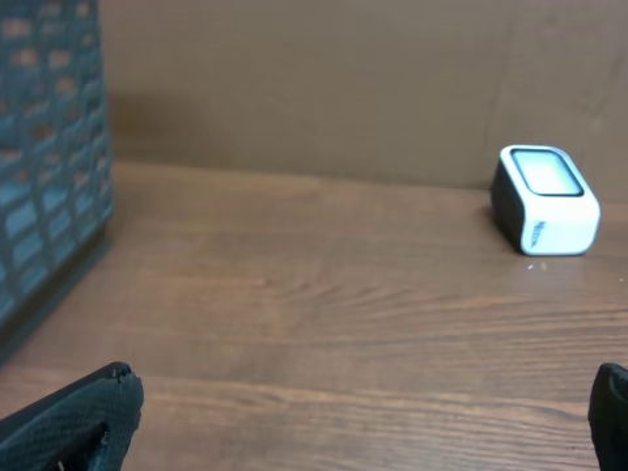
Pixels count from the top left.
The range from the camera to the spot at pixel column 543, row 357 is 323 mm.
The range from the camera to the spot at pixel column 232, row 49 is 574 mm.
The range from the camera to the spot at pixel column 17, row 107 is 282 mm.
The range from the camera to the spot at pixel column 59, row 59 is 315 mm.
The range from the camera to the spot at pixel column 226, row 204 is 542 mm.
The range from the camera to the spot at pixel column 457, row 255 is 453 mm.
